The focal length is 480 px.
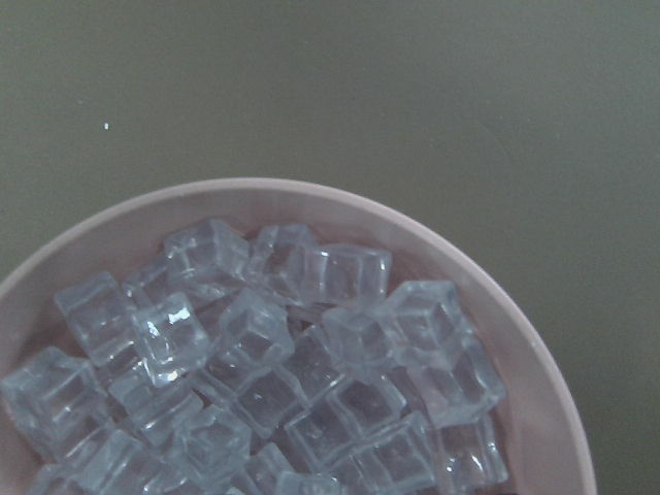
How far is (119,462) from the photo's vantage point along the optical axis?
169 millimetres

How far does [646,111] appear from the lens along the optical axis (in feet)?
0.80

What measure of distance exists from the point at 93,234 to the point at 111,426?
7.1cm

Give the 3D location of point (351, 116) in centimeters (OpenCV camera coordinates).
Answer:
(1.1, -6.9, 24.6)

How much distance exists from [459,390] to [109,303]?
0.12 metres

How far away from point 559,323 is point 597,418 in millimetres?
48

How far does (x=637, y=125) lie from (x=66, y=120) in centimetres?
29.4

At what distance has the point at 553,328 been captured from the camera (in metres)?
0.23

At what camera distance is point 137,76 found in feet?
0.82

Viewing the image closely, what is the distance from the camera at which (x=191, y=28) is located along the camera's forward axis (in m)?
0.25

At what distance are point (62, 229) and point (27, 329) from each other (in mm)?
100

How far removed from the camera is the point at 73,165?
0.25 meters

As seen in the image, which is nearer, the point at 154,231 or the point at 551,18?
the point at 154,231

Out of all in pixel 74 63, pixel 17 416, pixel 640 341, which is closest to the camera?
pixel 17 416

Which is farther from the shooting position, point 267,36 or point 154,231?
point 267,36

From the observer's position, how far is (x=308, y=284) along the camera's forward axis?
0.557ft

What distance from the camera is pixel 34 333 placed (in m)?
0.16

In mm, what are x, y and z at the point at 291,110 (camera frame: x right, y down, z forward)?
(-20, -72, 247)

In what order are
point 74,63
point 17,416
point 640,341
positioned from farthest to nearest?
point 74,63, point 640,341, point 17,416

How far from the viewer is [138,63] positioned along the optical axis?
25.2cm

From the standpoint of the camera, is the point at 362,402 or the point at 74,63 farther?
the point at 74,63

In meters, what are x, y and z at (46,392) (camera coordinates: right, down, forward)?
(-0.097, 0.049, 0.163)

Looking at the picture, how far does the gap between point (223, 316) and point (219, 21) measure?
0.548 ft
